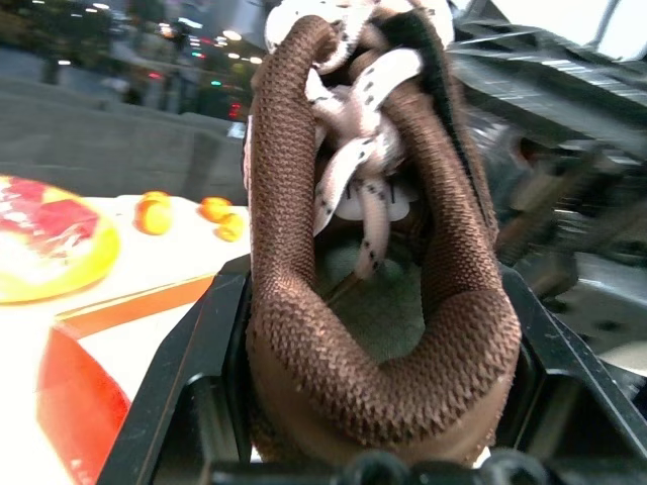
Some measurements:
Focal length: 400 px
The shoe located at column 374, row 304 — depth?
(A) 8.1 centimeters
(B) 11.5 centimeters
A
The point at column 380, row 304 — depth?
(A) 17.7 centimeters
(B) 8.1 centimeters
B
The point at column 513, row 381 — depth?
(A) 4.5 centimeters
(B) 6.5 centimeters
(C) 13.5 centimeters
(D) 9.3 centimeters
B
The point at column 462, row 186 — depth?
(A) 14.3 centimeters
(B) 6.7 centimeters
B
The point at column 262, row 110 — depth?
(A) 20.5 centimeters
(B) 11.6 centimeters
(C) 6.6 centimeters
C
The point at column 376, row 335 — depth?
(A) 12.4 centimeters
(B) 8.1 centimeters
B
